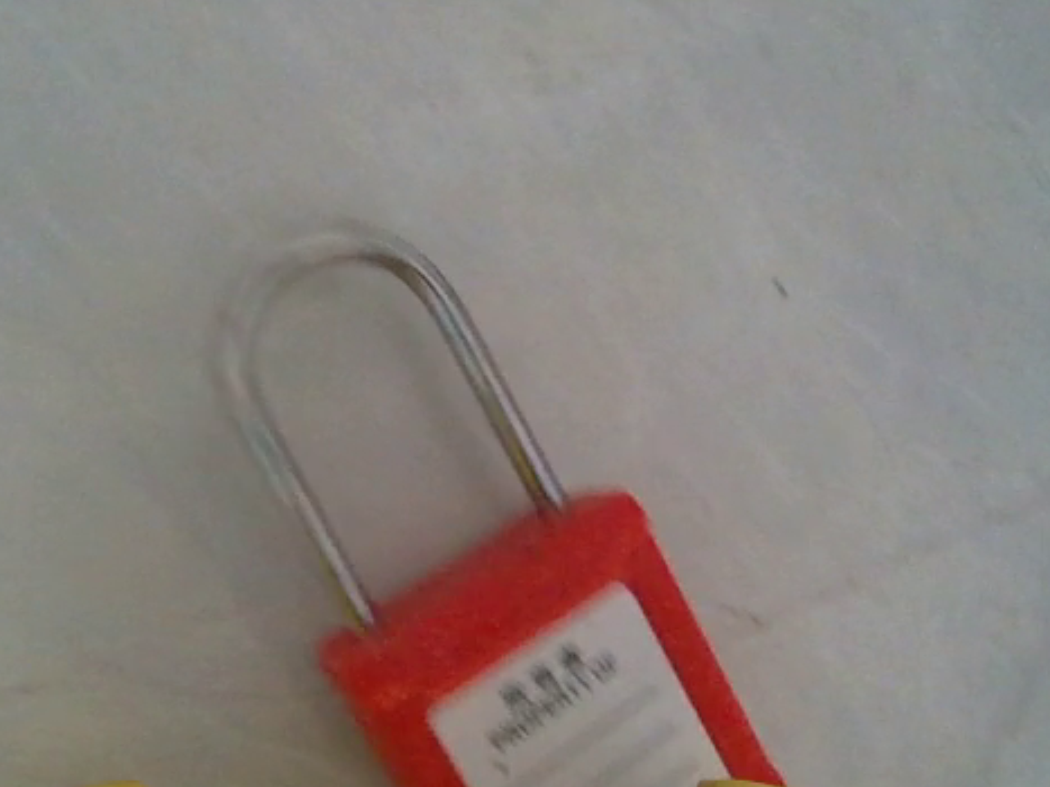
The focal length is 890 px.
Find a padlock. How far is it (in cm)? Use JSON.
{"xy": [545, 704], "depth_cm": 9.7}
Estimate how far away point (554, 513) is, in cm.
11.1
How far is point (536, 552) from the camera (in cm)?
10.0
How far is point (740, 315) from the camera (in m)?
0.126
